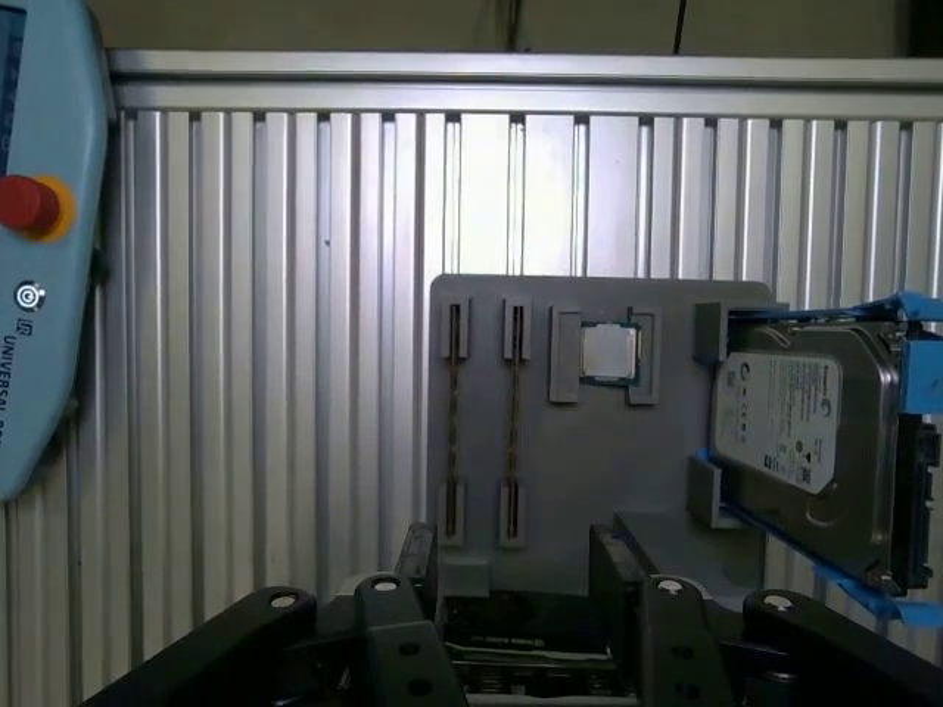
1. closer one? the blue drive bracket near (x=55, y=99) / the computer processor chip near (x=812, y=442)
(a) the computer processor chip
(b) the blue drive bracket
a
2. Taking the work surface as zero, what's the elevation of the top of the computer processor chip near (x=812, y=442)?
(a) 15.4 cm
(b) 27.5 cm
a
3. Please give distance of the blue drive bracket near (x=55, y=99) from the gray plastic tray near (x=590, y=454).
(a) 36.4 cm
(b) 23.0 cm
a
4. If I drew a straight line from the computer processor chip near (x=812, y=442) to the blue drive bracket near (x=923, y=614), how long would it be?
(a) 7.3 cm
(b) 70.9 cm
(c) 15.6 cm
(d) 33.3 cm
a
